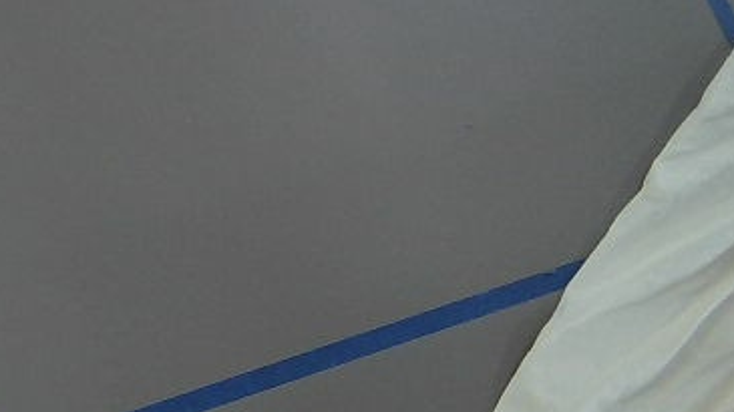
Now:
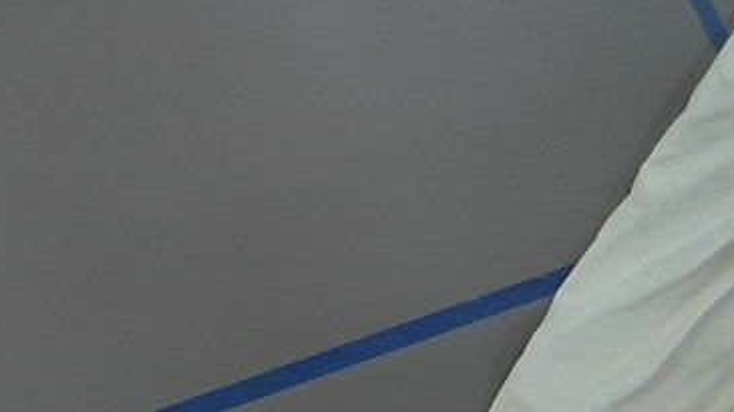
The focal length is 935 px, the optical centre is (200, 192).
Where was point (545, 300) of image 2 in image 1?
[556, 294]
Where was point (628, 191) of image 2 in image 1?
[640, 187]
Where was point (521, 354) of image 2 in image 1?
[531, 348]
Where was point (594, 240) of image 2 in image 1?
[605, 235]
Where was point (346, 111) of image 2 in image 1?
[358, 103]
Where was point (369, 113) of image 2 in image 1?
[380, 105]
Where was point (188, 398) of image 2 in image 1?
[196, 388]
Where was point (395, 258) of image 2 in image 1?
[405, 250]
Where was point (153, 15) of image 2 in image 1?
[166, 4]
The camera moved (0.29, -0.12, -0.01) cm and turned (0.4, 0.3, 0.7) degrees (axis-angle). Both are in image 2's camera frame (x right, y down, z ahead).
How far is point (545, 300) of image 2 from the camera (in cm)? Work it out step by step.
Same point in image 1: (556, 294)
Lens distortion: small
Without the rotation = (556, 294) rotated by (-0.4, -0.3, -0.7) degrees = (552, 296)
Shift in x = 552 - 545 = 7 px, too small to triangulate
Depth ~ 42.1 cm
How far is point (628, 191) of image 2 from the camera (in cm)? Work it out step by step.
Same point in image 1: (640, 187)
Lens distortion: small
Without the rotation = (640, 187) rotated by (-0.4, -0.3, -0.7) degrees = (634, 188)
Shift in x = 634 - 628 = 6 px, too small to triangulate
Depth ~ 43.6 cm
